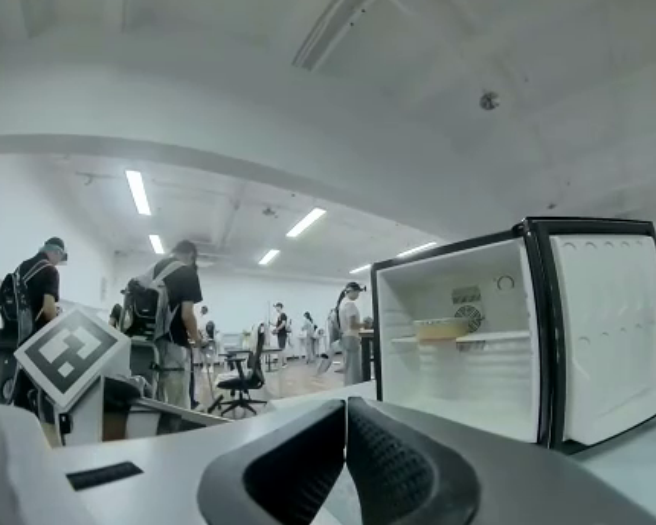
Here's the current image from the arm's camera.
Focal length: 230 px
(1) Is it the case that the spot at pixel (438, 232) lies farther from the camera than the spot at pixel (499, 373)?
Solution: yes
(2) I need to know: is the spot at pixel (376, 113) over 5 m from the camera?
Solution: no
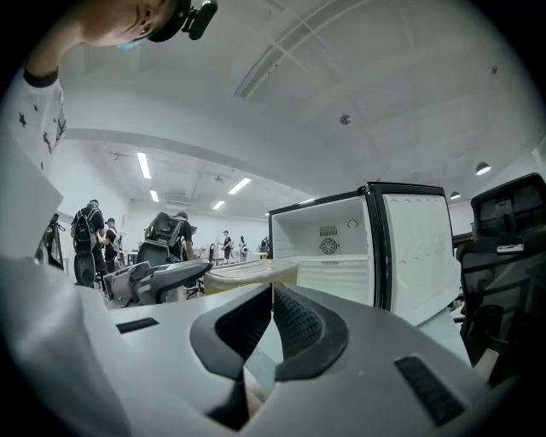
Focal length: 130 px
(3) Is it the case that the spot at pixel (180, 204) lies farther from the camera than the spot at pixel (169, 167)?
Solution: yes
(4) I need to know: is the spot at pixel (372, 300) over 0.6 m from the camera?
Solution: no
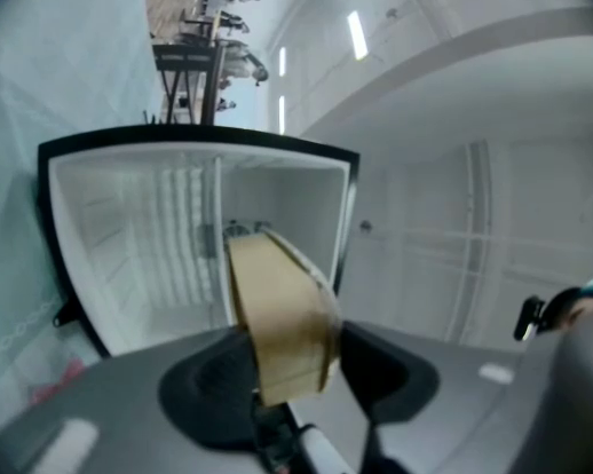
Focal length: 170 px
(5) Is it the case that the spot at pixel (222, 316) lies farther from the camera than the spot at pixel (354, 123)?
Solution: no
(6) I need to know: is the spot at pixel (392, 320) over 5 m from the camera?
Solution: no
